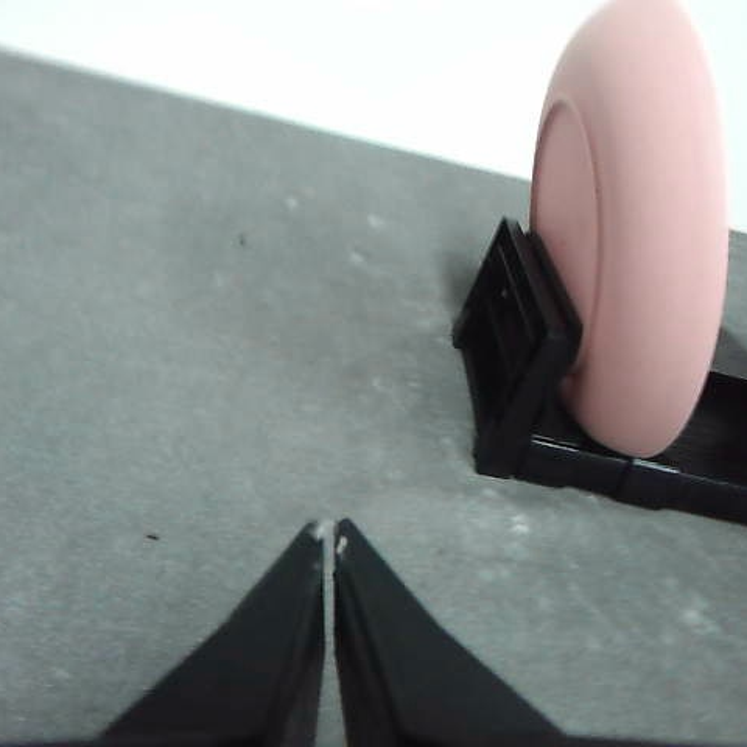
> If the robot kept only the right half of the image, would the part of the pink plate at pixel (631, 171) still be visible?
Yes
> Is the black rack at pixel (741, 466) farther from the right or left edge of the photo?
Left
